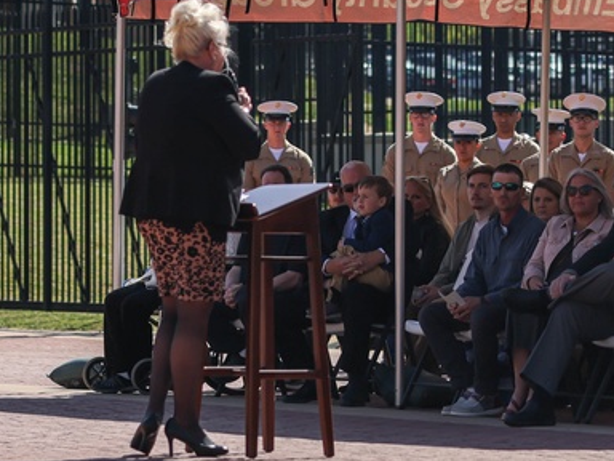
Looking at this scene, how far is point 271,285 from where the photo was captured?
10793mm

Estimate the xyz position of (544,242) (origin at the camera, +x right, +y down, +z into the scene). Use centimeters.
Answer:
(141, 7, 1356)

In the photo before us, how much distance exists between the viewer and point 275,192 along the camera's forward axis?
34.7ft

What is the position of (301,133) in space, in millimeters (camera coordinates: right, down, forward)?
(-52, -894, 21142)

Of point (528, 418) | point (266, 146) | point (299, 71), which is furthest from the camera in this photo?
point (299, 71)

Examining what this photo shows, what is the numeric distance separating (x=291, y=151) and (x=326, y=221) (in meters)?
1.17

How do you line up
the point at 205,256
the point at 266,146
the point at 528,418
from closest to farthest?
1. the point at 205,256
2. the point at 528,418
3. the point at 266,146

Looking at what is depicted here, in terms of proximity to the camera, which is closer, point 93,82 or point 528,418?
point 528,418

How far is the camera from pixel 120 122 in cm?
1457

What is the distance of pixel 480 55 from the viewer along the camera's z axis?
2287 cm

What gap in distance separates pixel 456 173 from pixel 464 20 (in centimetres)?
116

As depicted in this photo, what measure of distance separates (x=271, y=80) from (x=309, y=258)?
37.8 ft

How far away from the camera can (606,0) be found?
1749 centimetres

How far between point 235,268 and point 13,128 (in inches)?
294

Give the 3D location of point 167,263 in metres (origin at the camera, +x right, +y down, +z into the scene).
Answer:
(-0.63, 0.15, 10.26)

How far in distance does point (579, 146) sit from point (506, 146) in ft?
2.62

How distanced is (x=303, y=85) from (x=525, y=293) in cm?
712

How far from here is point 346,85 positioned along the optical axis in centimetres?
2032

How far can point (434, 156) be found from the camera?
17.4 meters

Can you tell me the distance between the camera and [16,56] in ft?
65.3

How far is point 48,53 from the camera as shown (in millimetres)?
19542

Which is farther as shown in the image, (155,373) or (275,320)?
(275,320)
